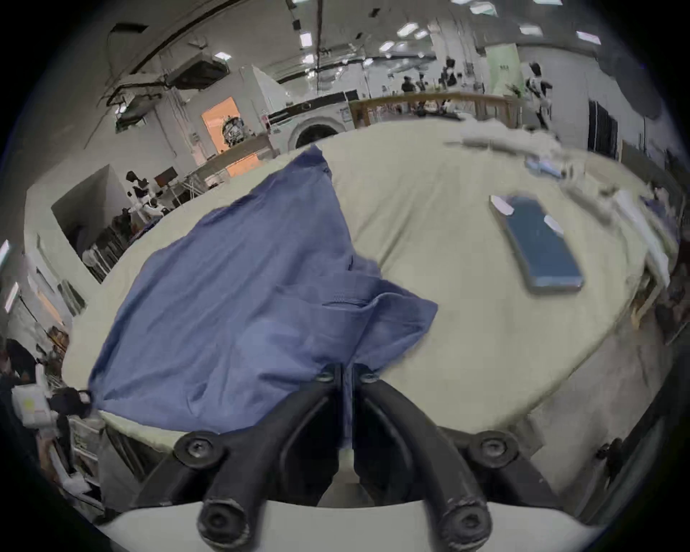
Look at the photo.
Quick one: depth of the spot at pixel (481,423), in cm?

8.9 cm

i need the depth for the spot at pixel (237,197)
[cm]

51.8 cm

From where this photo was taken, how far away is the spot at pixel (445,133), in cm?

51.4 cm

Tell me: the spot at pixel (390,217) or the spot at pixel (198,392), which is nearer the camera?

the spot at pixel (198,392)

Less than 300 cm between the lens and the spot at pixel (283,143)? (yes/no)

yes

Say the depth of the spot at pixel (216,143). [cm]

459.0 cm

